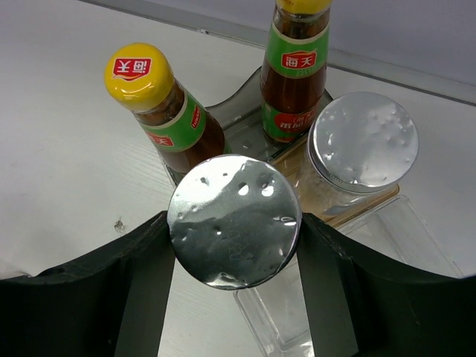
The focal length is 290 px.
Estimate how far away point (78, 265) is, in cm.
8.0
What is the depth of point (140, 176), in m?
0.334
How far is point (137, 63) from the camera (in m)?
0.141
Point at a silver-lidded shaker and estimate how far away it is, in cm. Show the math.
Pixel: (362, 139)
Opposite edges: (327, 106), (373, 194)
Size in pixels = √((373 − 327)² + (194 − 106)²) = 99 px
True size ≈ 5.5 cm
Depth = focal length × true size ÷ size in pixels = 290 × 5.5 ÷ 99 = 16.1 cm
